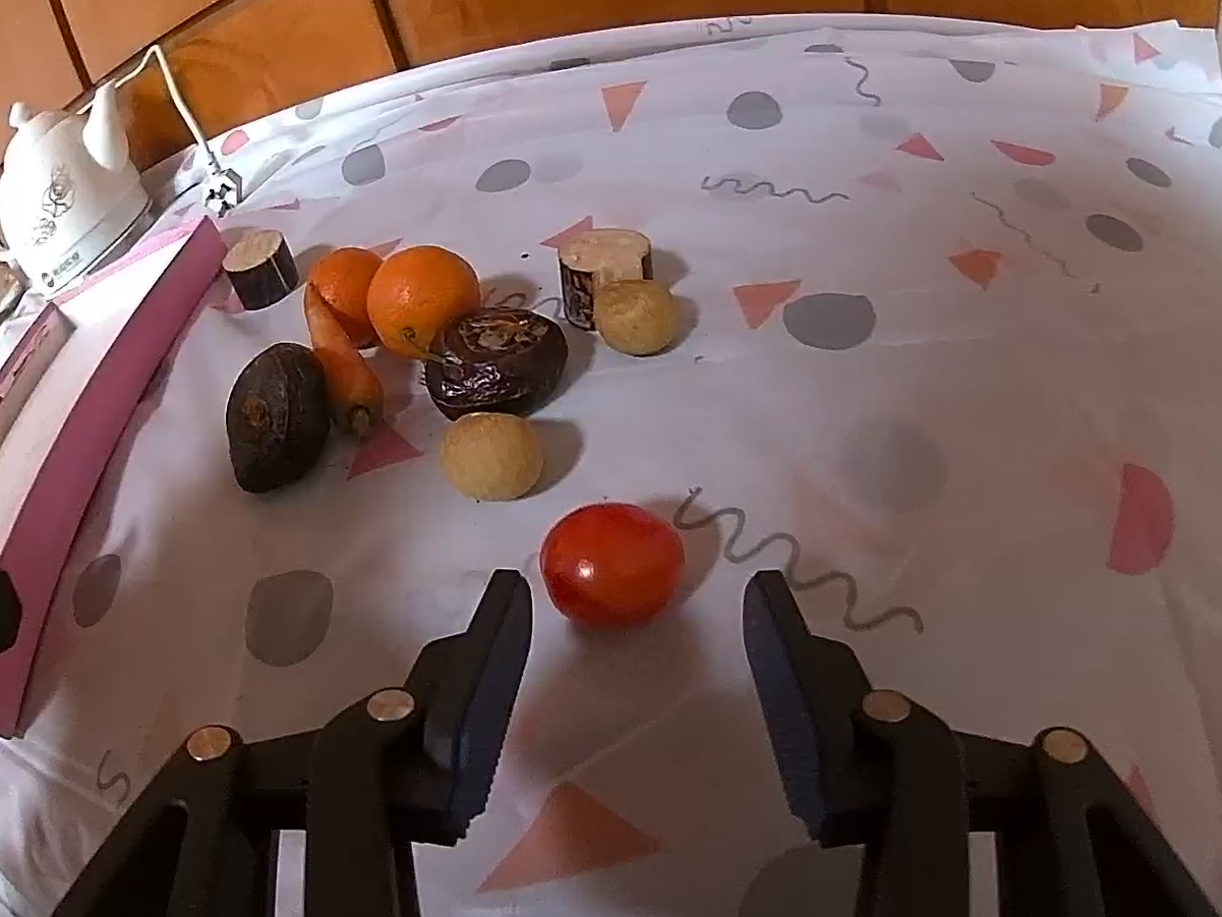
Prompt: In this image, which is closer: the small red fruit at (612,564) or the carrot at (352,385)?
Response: the small red fruit

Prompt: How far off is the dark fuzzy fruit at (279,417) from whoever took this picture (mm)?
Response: 171 mm

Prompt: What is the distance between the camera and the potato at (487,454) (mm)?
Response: 158 mm

